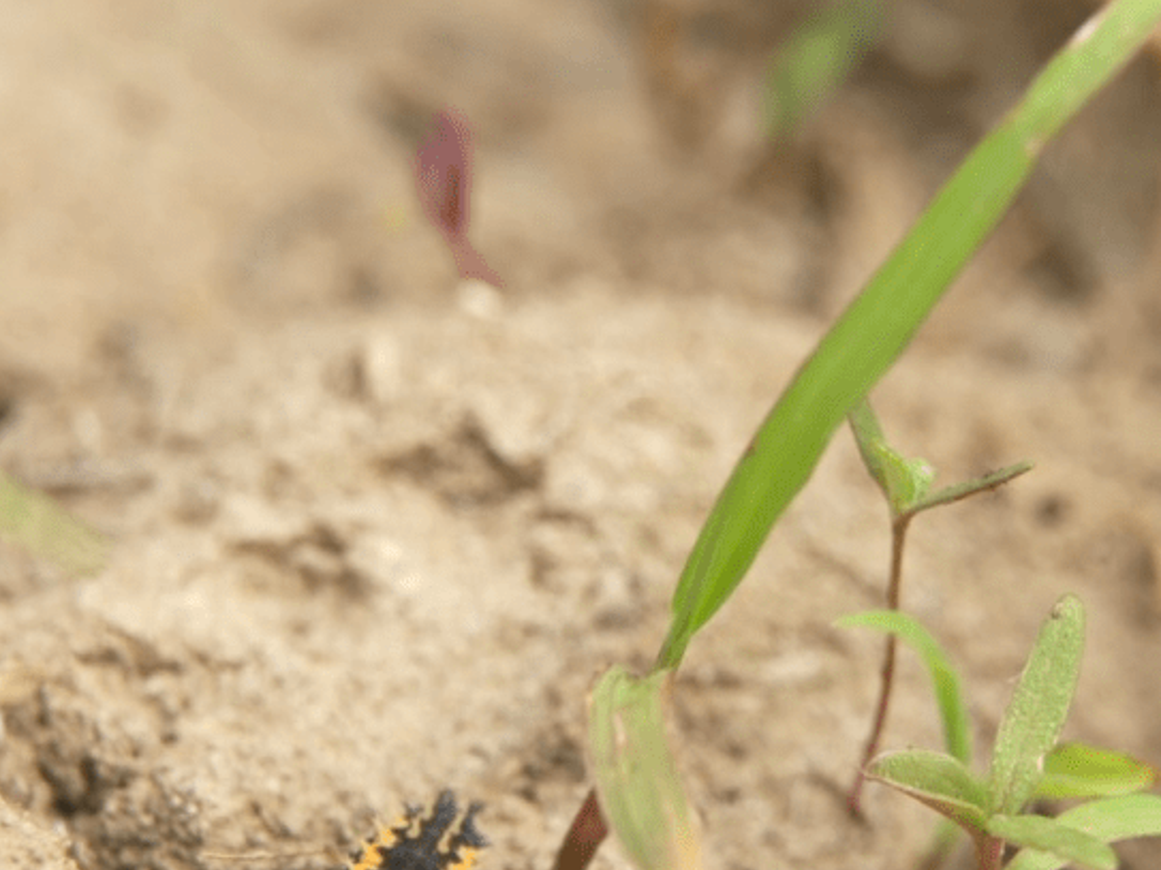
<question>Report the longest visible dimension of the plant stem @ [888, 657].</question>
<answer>0.011 m</answer>
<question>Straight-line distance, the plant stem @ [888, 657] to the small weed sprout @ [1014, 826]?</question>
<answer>0.011 m</answer>
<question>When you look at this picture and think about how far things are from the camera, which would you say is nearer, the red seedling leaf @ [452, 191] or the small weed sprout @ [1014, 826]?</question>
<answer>the small weed sprout</answer>
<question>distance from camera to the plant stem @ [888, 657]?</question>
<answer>0.079 m</answer>
